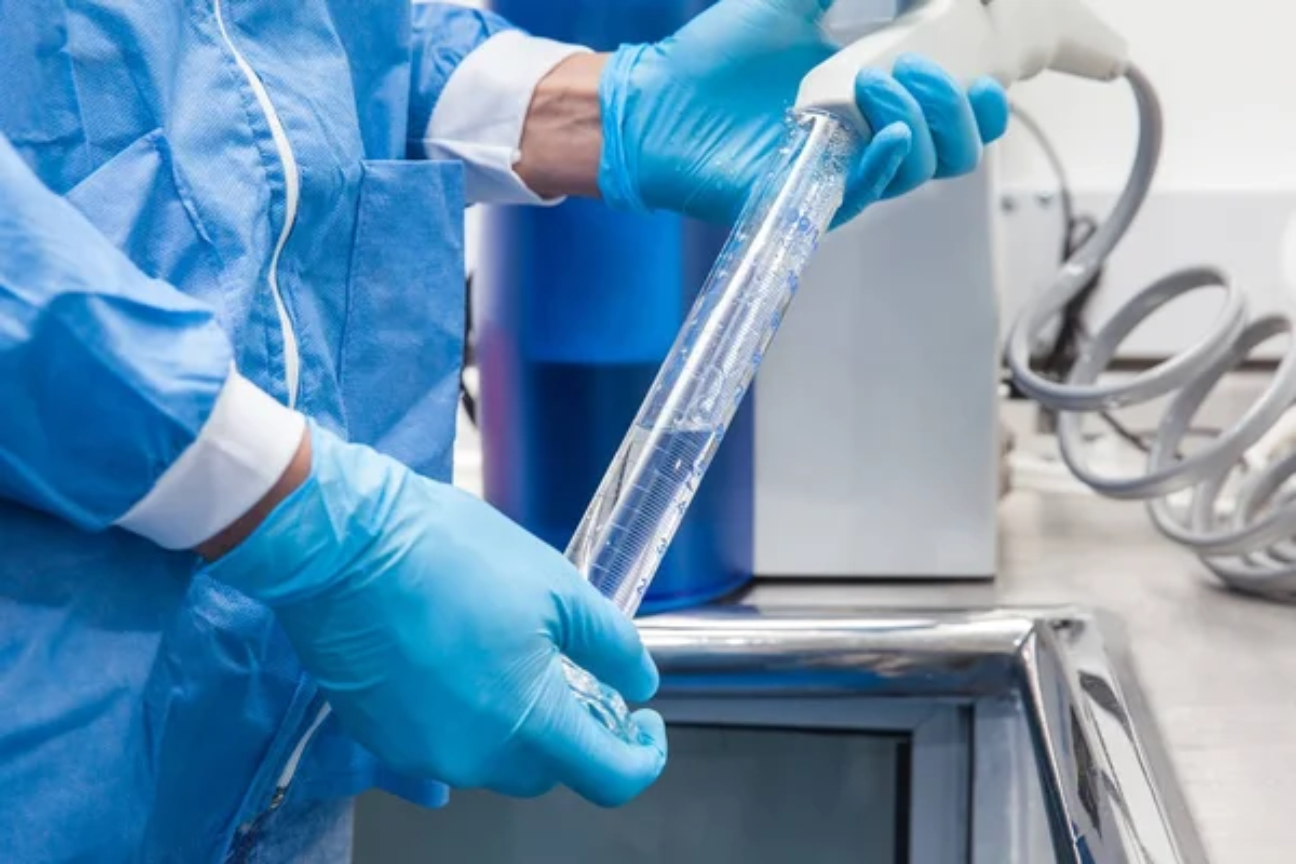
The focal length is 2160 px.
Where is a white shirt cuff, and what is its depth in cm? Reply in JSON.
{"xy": [221, 469], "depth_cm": 93.1}
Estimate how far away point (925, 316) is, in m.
1.41
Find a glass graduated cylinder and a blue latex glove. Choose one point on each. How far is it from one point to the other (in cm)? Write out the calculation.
Glass graduated cylinder: at (709, 376), depth ~ 108.9 cm
Blue latex glove: at (446, 629), depth ~ 97.4 cm
Gap across the image ~ 16.9 cm
Depth gap = 108.9 - 97.4 = 11.5 cm
Distance = sqrt(gap across the image**2 + depth gap**2) = sqrt(16.9**2 + 11.5**2) = 20.4 cm
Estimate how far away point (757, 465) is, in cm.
144.2
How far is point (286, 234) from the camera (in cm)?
104.7
